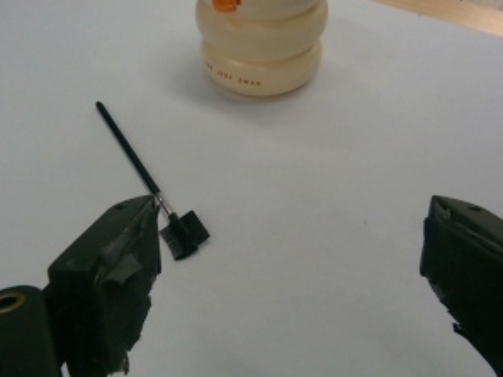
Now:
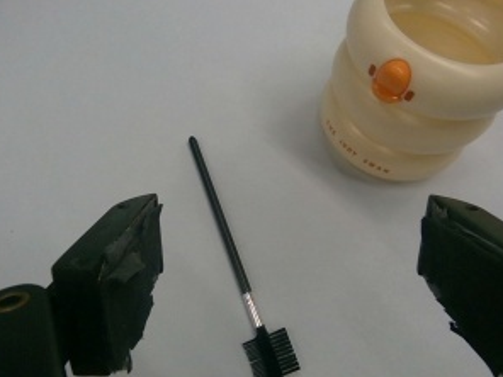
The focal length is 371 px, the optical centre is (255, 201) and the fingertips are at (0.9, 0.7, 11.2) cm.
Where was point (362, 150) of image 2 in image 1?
[236, 72]
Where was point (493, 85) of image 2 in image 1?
out of view
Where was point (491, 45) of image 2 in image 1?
out of view
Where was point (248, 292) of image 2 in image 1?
[158, 192]
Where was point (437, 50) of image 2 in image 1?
out of view
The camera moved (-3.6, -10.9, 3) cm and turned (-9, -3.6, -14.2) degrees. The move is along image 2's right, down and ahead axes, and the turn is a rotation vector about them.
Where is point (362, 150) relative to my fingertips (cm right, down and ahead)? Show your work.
In image 1: (236, 72)
Lens distortion: small
With the camera's turn undone = (236, 72) rotated by (9, 3.6, 14.2) degrees = (301, 5)
Parallax in y = 5 - 150 = -145 px
Pixels from centre = 5 - 201 = -196 px
Depth = (focal length * move down - pixels from centre * move ahead) / parallax = (371 * (-10.9) - (-196) * 3) / (-145) = (-4043.9 - (-588)) / (-145) = -3455.9 / (-145) = 23.8 cm
Right of the camera = (x - centre x) * depth / focal length = (362 - 255) * 23.8 / 371 = 6.9 cm
Down from the camera = (y - centre y) * depth / focal length = (150 - 201) * 23.8 / 371 = -3.3 cm
From the fingertips = (right, down, depth) - fingertips = (6.9, -3.3, 23.8) - (0.9, 0.7, 11.2) = (6.0, -4.0, 12.6) cm
If I closed now, would that point be between the fingertips? no
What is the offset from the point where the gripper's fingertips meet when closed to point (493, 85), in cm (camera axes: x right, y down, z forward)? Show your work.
In image 1: out of view, so can't triangulate
Depth ~ 17.5 cm
Right of the camera ~ 11.4 cm
Down from the camera ~ -5.5 cm
From the fingertips = (right, down, depth) - fingertips = (11.4, -5.5, 17.5) - (0.9, 0.7, 11.2) = (10.5, -6.2, 6.3) cm
If I closed now, would that point be between the fingertips? no
